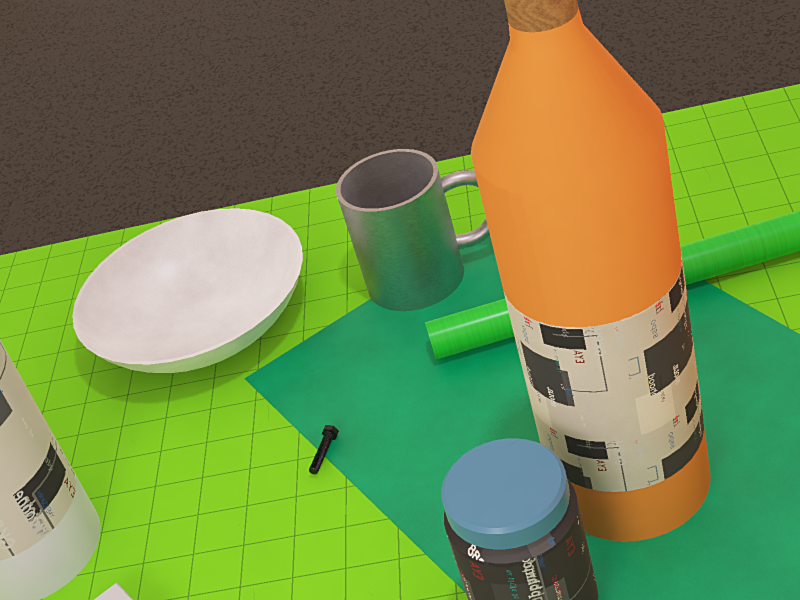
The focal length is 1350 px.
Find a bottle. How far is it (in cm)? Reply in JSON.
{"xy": [593, 273], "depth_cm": 60.6}
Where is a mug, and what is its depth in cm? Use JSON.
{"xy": [408, 232], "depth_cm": 87.5}
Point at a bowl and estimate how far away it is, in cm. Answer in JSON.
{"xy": [189, 291], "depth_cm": 98.7}
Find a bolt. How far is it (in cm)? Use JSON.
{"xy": [323, 447], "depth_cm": 82.2}
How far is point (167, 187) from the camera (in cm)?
236.0
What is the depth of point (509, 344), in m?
0.86
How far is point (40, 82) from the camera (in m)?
2.80
